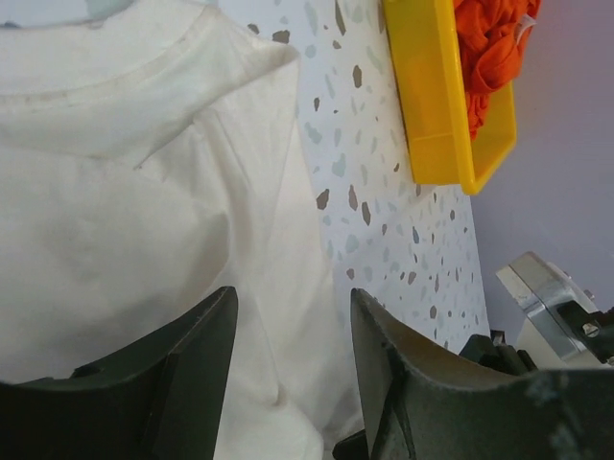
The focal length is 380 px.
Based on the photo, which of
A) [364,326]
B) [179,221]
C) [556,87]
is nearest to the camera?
[364,326]

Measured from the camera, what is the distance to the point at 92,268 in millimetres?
146

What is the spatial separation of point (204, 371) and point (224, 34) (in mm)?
175

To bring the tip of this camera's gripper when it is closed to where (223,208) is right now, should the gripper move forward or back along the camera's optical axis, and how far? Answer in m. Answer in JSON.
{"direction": "forward", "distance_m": 0.047}

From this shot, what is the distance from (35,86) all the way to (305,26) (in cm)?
17.8

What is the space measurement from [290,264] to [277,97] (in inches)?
4.00

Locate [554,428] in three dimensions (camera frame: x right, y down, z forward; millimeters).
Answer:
(21, 17, 32)

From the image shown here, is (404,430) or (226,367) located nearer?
(404,430)

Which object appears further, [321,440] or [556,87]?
[556,87]

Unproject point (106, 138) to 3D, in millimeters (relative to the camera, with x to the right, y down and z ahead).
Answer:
(-84, -38, 150)

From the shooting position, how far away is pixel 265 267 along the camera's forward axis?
219 millimetres

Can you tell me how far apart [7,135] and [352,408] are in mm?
273

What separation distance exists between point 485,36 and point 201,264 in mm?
342

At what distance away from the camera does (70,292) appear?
5.47 inches

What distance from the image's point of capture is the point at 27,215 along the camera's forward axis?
129 millimetres

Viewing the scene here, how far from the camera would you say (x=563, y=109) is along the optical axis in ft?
1.601

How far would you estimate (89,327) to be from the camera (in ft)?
0.473

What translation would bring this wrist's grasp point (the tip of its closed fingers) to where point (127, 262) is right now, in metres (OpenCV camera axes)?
(-0.070, -0.012, 0.008)

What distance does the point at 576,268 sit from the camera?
55.9cm

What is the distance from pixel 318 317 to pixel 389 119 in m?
0.199

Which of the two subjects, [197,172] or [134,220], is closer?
[134,220]

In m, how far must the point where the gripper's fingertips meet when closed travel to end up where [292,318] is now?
0.094

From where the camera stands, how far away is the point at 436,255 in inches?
17.32

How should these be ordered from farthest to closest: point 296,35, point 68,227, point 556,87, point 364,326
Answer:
point 556,87 > point 296,35 > point 68,227 > point 364,326

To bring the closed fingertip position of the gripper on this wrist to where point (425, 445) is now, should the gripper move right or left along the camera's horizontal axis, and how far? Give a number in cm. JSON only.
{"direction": "right", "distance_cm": 2.6}

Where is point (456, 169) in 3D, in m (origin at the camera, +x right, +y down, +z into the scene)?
(0.134, -0.060, 0.350)

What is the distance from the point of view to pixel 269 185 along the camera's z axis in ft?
0.720
